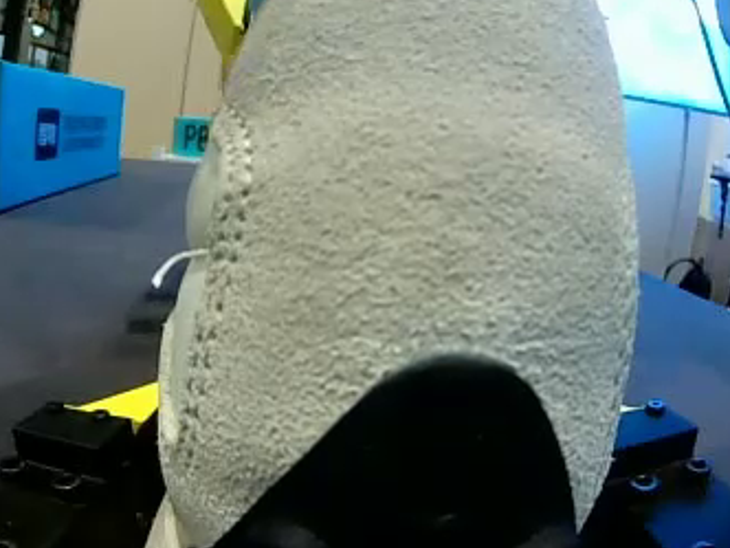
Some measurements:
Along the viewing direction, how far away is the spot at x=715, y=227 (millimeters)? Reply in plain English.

Maybe 2264mm.

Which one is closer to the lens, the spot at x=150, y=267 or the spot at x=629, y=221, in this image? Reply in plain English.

The spot at x=629, y=221 is nearer.

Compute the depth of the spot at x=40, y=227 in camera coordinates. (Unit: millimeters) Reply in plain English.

I'd estimate 320mm.

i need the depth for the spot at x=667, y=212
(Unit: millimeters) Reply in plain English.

2194mm, roughly.

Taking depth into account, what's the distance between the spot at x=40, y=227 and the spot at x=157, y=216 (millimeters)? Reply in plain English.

Just about 125mm.

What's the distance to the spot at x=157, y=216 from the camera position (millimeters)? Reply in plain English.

Depth: 424mm.

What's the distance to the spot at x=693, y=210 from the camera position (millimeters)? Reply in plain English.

Roughly 2375mm.

